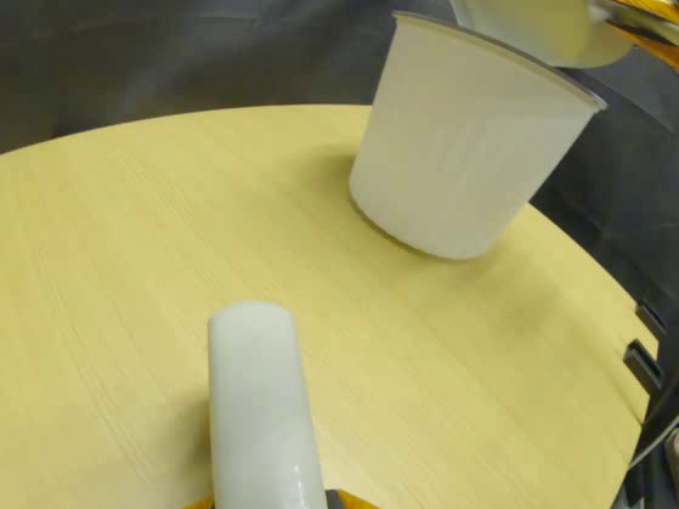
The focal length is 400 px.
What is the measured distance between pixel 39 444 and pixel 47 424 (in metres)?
0.015

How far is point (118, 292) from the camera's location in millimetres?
237

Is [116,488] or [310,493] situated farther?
[116,488]

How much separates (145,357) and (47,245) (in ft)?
0.484

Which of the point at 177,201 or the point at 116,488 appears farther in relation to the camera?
the point at 177,201

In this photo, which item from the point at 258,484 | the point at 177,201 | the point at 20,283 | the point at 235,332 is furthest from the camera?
the point at 177,201

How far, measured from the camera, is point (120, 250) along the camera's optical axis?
0.266 m

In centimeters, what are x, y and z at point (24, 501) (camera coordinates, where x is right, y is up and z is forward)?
(-16.6, -14.4, 11.2)

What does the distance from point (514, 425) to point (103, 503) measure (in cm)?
29.6

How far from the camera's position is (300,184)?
40.8cm

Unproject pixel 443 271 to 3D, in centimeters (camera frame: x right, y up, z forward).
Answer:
(10.3, -1.6, 37.1)

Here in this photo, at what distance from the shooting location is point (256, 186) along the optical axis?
382 mm

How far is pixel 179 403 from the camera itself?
0.635 ft

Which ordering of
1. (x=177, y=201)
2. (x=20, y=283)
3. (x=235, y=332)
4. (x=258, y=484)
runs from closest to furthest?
(x=258, y=484), (x=235, y=332), (x=20, y=283), (x=177, y=201)

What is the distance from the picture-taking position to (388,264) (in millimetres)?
350

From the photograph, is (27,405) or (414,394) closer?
(27,405)

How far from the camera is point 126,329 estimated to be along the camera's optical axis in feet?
0.714

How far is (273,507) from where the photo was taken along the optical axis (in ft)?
0.262

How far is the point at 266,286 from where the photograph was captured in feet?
0.933

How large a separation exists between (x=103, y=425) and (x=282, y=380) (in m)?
0.135

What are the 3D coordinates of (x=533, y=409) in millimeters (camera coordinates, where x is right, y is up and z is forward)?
(174, -139, 277)

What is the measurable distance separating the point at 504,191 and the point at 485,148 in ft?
0.178

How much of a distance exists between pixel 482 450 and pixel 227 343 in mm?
219
